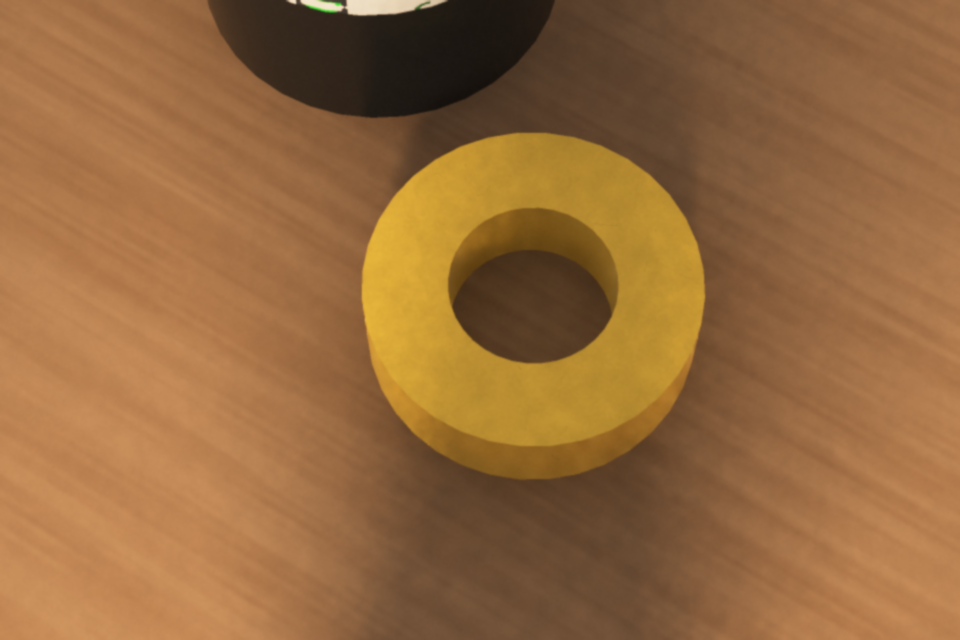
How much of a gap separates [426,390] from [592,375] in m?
0.031

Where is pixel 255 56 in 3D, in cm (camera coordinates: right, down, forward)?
(-4.5, -5.3, 40.8)

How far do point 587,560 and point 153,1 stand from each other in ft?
0.494

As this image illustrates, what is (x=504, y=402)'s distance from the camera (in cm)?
36.8

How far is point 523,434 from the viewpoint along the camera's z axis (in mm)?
366

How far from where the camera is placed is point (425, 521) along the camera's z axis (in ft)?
1.244

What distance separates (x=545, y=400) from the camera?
1.208 ft

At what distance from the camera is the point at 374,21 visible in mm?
378

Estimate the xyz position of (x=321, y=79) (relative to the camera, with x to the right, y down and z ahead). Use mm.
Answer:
(-32, -48, 402)

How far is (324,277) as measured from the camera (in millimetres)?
399

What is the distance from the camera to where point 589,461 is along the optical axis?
37.8 cm

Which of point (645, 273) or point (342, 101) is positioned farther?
point (342, 101)

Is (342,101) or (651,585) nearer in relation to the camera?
(651,585)

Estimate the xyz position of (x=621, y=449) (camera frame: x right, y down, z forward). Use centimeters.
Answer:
(2.7, 2.4, 38.1)

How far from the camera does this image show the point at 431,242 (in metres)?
0.381

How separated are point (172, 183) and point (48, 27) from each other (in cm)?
4.6

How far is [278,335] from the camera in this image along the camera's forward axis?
0.394 m

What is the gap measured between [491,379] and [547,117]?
0.069m

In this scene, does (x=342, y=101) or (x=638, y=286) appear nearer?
(x=638, y=286)

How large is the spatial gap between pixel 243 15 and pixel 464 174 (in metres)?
0.054

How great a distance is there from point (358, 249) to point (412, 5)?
0.053 meters
